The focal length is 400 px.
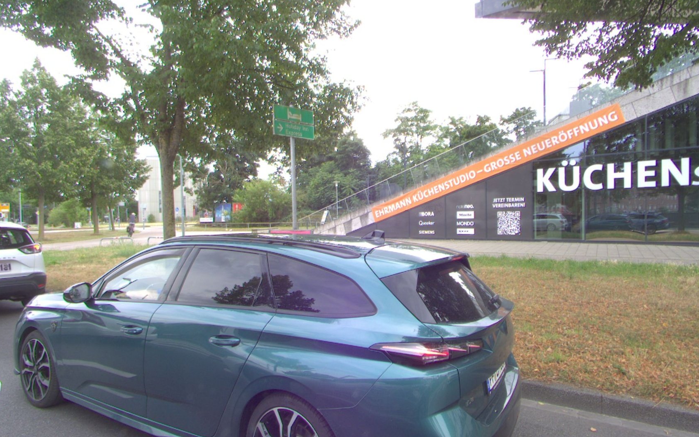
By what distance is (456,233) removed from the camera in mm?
19275

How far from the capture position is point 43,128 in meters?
28.1

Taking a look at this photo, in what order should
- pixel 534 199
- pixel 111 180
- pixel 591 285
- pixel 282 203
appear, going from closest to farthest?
1. pixel 591 285
2. pixel 534 199
3. pixel 111 180
4. pixel 282 203

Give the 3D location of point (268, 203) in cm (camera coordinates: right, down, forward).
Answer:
(-1013, -184, 5132)

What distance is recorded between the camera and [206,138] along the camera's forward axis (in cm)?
972

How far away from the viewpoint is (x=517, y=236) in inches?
693

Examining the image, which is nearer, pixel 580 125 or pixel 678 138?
pixel 580 125

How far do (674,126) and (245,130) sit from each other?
2711 centimetres

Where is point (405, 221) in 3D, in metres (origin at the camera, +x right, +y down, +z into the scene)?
(2.92, 0.15, 20.93)

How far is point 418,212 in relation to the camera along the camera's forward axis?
67.2ft

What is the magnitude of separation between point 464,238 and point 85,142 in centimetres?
2833

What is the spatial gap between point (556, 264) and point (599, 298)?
3766 millimetres

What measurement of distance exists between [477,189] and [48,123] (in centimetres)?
2893

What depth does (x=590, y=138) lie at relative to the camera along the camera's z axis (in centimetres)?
1588

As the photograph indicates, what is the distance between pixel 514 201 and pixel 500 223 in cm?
113

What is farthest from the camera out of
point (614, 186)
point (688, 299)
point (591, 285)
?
point (614, 186)

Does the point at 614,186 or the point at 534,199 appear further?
the point at 534,199

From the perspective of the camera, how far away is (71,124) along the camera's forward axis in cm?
3168

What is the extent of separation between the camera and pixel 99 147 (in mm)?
30860

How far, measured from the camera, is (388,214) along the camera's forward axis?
21514 millimetres

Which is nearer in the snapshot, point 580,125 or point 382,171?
point 580,125

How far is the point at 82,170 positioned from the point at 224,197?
29427 millimetres

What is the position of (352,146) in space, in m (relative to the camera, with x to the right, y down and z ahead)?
(0.41, -9.24, 54.69)
